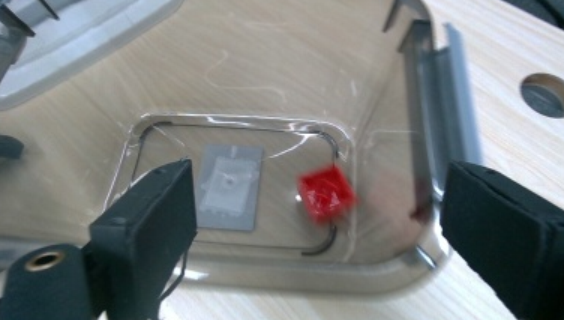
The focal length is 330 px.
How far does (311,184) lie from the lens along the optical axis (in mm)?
245

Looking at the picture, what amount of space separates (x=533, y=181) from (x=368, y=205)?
0.146 m

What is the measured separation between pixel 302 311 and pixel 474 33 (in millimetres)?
313

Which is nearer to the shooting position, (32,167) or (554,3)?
(32,167)

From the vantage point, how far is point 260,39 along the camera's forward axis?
222 millimetres

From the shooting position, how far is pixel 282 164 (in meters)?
0.271

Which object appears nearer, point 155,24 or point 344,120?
point 155,24

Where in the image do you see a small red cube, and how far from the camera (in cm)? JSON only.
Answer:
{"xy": [326, 191], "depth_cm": 24.3}

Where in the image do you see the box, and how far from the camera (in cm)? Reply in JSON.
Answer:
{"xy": [422, 72], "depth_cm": 14.7}

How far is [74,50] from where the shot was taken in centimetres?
25.3

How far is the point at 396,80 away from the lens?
175 millimetres

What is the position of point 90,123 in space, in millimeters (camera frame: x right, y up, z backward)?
(-175, 33, -300)

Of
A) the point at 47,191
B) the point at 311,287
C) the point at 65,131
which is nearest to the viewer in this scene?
the point at 311,287

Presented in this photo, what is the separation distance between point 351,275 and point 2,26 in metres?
0.227

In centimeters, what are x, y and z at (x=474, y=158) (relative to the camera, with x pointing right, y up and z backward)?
(7.6, 0.1, -12.7)

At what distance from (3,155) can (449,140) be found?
34.1 cm

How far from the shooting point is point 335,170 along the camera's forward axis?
0.250 m

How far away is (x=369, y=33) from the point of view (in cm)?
19.4

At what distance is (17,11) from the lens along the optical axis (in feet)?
0.612
